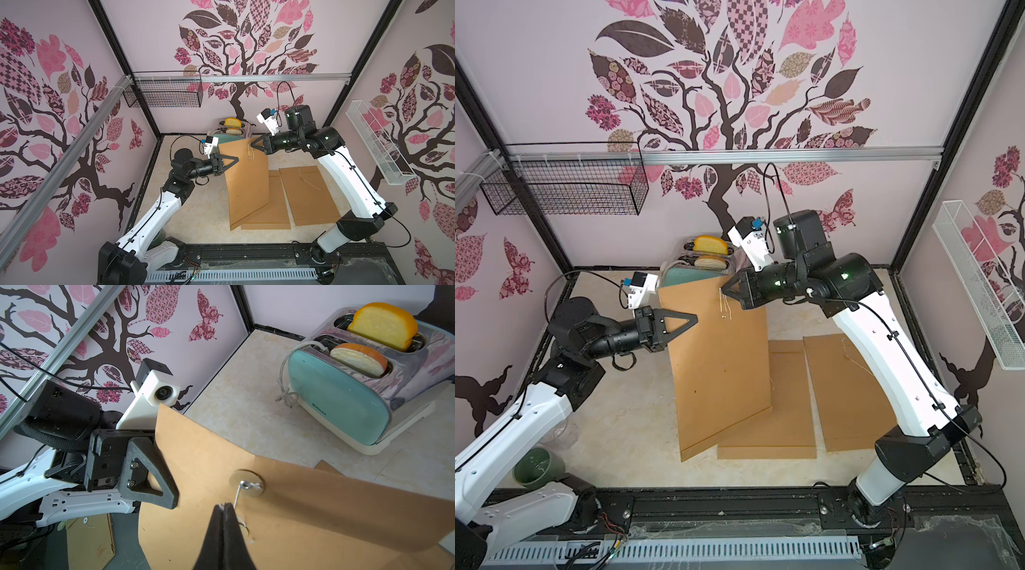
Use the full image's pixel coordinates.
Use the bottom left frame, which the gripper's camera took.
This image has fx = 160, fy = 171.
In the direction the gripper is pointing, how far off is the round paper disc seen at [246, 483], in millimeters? 15 millimeters
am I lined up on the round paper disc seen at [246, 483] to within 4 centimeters Yes
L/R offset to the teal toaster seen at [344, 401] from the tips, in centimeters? 24.6 centimeters to the right
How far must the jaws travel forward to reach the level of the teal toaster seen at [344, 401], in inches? 9.7 inches
